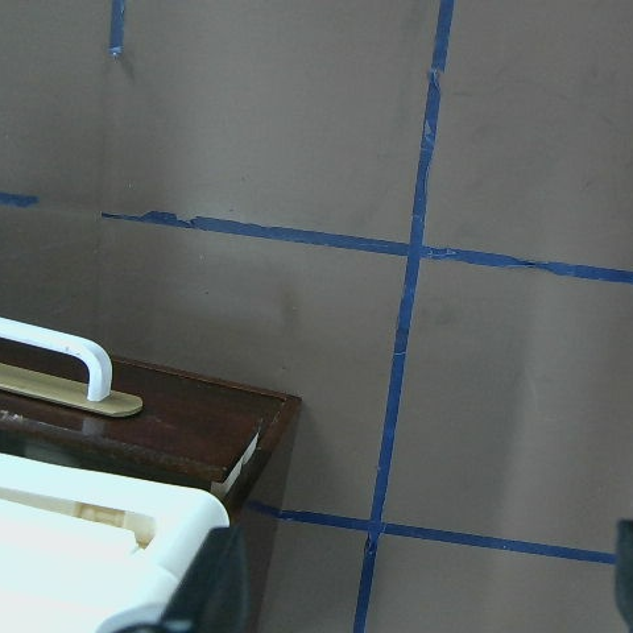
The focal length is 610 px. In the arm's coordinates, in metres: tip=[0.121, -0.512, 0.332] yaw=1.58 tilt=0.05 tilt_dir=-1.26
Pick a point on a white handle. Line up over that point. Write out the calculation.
White handle: pixel (32, 335)
Spot straight below the gripper: (414, 336)
Offset right in the image: about -0.211 m
Offset up in the image: about 0.030 m
Image right, in the arm's axes = (cos(yaw), sin(yaw)) = (cos(1.58), sin(1.58)) = (-0.009, 1.000)
Image up, in the arm's axes = (-sin(yaw), cos(yaw)) = (-1.000, -0.009)
Move = offset right * image right + offset up * image up = -0.211 * (-0.009, 1.000) + 0.030 * (-1.000, -0.009) = (-0.028, -0.211) m
Target = tip + move = (0.121, -0.512) + (-0.028, -0.211) = (0.093, -0.723) m
Distance to move = sqrt((-0.028)^2 + (-0.211)^2) = 0.213 m
Lined up before moving (within 0.02 m)? 0.213 >= 0.02, so no
